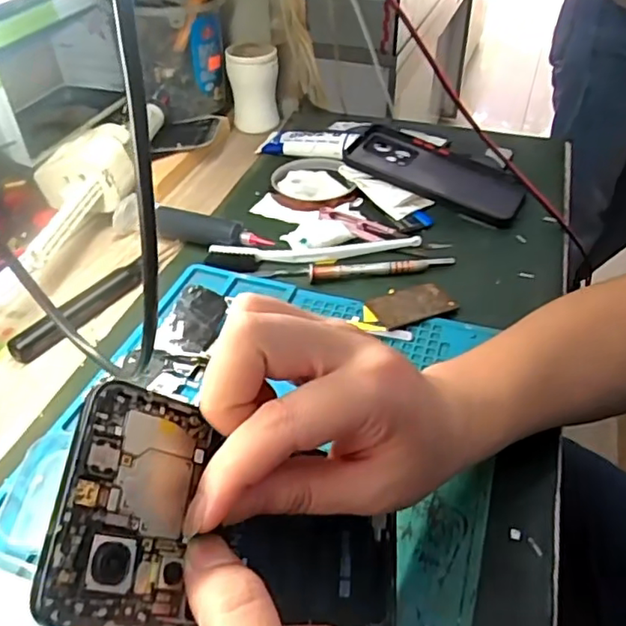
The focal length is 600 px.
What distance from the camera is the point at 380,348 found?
23.1 centimetres

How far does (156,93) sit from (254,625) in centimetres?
55.9

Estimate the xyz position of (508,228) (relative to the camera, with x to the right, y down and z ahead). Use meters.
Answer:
(0.166, -0.073, 0.502)

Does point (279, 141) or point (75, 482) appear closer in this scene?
point (75, 482)

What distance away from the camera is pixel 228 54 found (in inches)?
24.20

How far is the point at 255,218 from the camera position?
0.536m

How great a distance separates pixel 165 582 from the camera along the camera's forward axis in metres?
0.196

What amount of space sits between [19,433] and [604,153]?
96.0 centimetres

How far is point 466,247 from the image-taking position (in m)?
0.485

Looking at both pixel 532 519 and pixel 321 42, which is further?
pixel 321 42

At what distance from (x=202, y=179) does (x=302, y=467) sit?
430 millimetres

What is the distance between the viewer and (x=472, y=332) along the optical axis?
409 millimetres

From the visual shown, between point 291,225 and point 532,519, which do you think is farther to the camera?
point 291,225

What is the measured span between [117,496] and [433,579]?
0.165m

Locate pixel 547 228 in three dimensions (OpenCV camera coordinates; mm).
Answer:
(200, -73, 502)

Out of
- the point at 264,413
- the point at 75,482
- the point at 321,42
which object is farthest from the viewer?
the point at 321,42

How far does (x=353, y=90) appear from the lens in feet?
4.321

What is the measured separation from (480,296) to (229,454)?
28.6 centimetres

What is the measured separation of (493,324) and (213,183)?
32.1 centimetres

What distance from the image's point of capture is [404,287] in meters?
0.448

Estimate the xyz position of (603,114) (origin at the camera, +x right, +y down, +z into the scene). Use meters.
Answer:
(0.461, -0.314, 0.921)

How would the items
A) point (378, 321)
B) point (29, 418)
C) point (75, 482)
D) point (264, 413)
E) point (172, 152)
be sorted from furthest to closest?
point (172, 152)
point (378, 321)
point (29, 418)
point (264, 413)
point (75, 482)

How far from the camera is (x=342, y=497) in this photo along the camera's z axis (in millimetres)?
227
